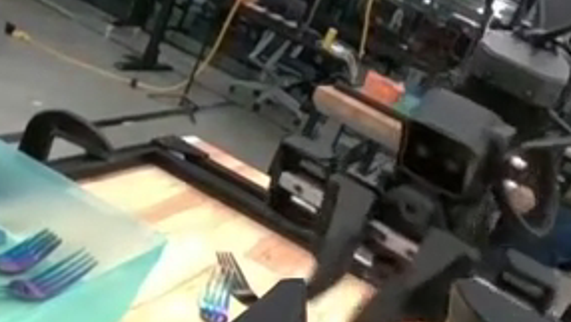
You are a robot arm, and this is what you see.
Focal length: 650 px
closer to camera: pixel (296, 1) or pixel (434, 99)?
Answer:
pixel (434, 99)
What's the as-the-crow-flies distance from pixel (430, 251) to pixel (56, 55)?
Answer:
3.979 m
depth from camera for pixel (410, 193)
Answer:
0.362 m
